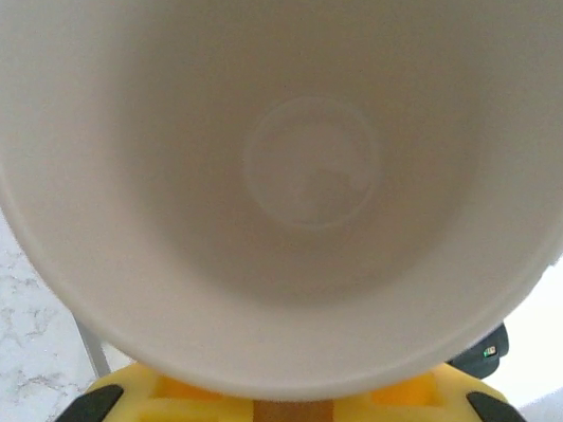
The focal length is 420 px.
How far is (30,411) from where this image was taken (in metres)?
0.475

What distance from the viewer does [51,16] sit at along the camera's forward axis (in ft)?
0.204

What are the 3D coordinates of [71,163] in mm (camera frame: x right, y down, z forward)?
(-33, -7, 66)

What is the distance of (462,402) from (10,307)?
0.576 metres

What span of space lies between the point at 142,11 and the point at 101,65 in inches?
0.51

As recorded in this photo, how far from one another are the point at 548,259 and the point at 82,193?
0.065 meters

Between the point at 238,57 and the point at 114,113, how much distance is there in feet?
0.112

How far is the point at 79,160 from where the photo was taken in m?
0.067

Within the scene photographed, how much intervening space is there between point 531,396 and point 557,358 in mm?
80

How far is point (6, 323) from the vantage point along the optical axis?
19.30 inches

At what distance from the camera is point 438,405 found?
0.060 metres

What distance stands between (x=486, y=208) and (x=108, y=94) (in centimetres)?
6.7

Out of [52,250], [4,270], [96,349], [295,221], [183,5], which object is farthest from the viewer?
[96,349]

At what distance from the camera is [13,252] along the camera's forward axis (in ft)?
1.791

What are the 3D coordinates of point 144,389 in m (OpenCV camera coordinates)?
(-0.021, 0.027, 0.063)

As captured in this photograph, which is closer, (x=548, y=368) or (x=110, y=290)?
(x=110, y=290)

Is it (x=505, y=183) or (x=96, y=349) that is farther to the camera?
(x=96, y=349)

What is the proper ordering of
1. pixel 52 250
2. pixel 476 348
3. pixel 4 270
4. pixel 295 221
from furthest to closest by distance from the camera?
pixel 4 270
pixel 476 348
pixel 295 221
pixel 52 250

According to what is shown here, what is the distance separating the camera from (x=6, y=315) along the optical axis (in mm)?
494

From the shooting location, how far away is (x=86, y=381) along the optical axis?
59.7cm

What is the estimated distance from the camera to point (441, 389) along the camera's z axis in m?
0.063

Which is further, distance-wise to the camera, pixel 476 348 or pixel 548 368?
pixel 548 368

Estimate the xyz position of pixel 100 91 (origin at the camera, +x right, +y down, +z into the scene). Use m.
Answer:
(-0.032, -0.021, 0.074)
